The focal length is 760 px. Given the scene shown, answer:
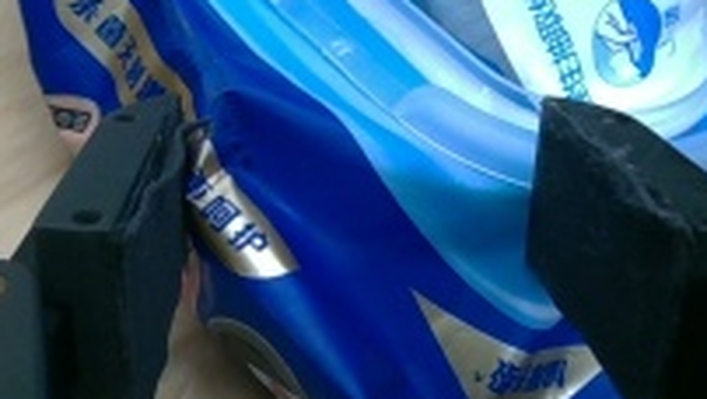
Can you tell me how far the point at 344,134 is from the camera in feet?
0.345

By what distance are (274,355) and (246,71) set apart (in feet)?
0.130

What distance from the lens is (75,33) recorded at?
10.2 cm

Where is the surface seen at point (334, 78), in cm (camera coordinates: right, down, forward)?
(-0.3, -1.8, 11.0)

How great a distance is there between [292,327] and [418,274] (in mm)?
20

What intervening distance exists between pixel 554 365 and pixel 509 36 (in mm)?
48

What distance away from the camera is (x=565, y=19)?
11.8 centimetres

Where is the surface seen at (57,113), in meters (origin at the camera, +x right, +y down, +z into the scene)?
(-0.045, -0.013, 0.111)

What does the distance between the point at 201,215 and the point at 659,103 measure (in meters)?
0.075

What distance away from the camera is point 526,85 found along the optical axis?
0.382 ft

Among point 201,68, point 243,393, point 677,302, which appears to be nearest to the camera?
point 677,302

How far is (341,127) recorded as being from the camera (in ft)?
0.345

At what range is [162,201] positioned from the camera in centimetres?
7.9

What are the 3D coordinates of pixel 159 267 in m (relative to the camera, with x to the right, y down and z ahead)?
(-0.020, 0.007, 0.079)

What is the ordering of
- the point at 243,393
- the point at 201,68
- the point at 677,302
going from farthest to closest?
1. the point at 243,393
2. the point at 201,68
3. the point at 677,302

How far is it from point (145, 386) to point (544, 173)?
5.2 cm

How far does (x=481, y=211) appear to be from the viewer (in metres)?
0.105

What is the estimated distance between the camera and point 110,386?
0.225 feet

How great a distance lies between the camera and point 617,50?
12.1 cm

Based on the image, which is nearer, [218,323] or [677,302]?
[677,302]

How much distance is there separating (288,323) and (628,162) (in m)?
0.047

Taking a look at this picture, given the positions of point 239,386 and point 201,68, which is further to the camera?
point 239,386
